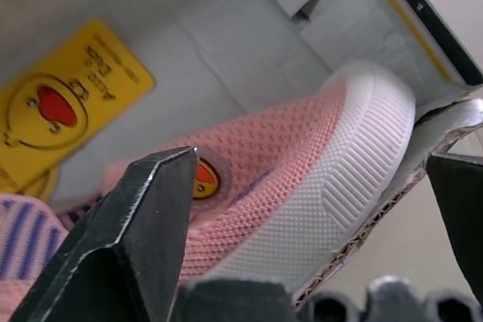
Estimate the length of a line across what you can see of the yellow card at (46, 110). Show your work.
True size ≈ 3.8 cm
Edges: (22, 77), (75, 148)
Size in the image = sqrt((75 - 22)^2 + (148 - 77)^2) = 89 px
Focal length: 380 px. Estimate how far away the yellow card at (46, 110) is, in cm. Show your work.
Depth = focal length * true size / size in the image = 380 * 3.8 / 89 = 16.2 cm
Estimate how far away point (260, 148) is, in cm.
13.8
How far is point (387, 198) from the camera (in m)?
0.11
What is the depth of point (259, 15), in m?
0.19
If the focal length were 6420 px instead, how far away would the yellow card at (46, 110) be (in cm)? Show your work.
Depth = focal length * true size / size in the image = 6420 * 3.8 / 89 = 274.1 cm
